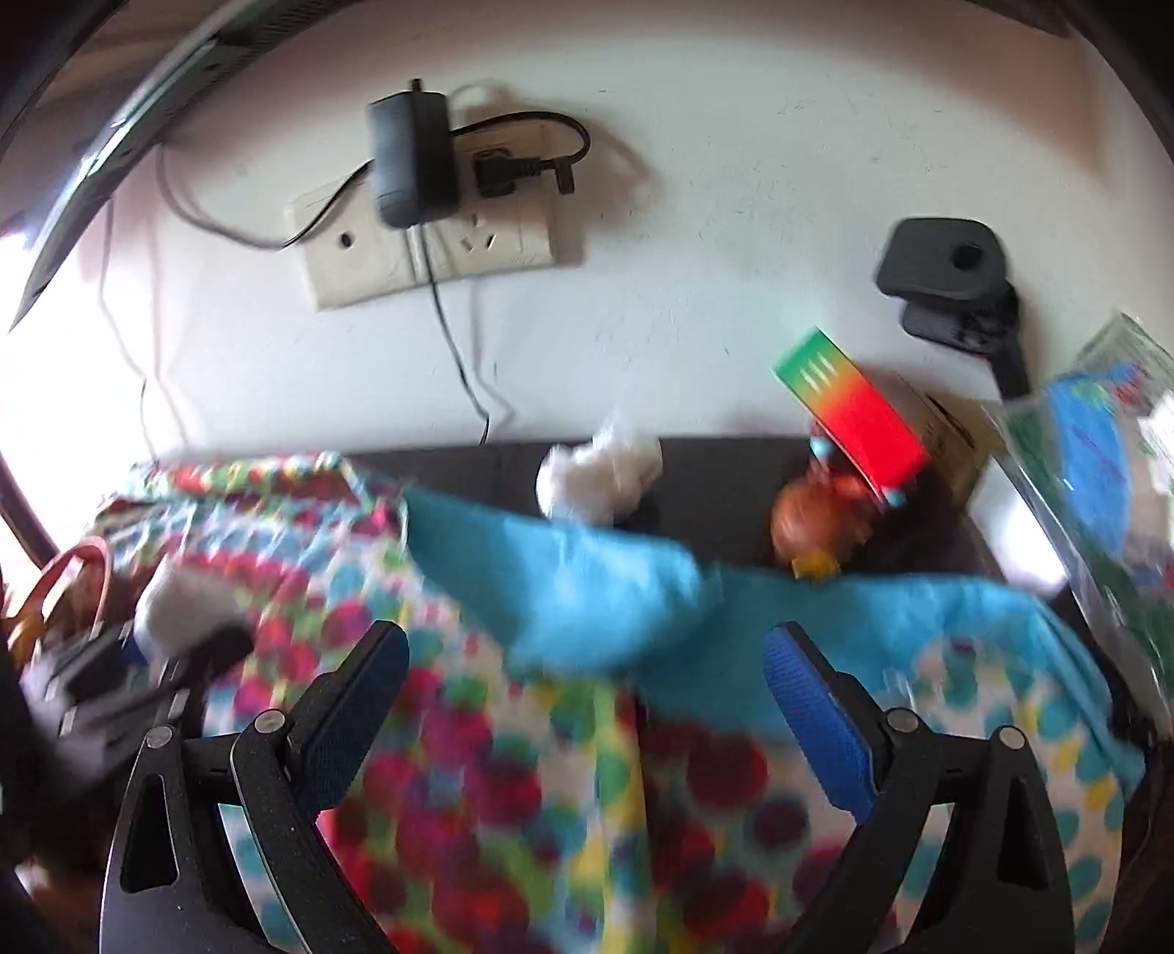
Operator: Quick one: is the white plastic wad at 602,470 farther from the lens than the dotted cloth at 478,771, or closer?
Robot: Farther
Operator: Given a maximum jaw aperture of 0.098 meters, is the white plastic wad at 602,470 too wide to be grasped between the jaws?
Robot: Nope
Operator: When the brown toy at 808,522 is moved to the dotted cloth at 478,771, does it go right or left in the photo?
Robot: Left
